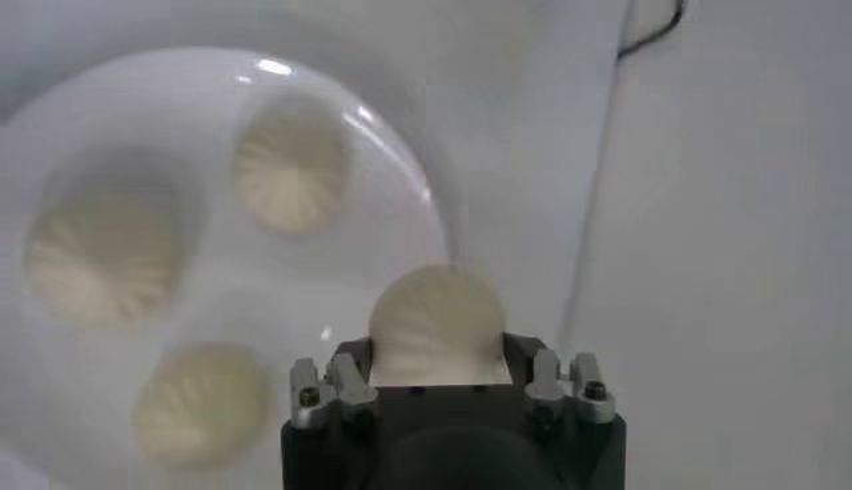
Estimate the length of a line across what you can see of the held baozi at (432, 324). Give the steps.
Actual size ≈ 7.5 cm
Endpoints: (369, 324), (503, 324)
Size in pixels = 503 - 369 = 134 px
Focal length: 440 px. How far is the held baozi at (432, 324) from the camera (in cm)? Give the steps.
Distance from the camera = focal length · actual size / size in pixels = 440 · 7.5 / 134 = 24.6 cm
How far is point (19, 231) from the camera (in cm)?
25.9
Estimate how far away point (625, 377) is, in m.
0.49
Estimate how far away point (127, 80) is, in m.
0.27
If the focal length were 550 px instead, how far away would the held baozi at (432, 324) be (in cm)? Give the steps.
Distance from the camera = focal length · actual size / size in pixels = 550 · 7.5 / 134 = 30.8 cm
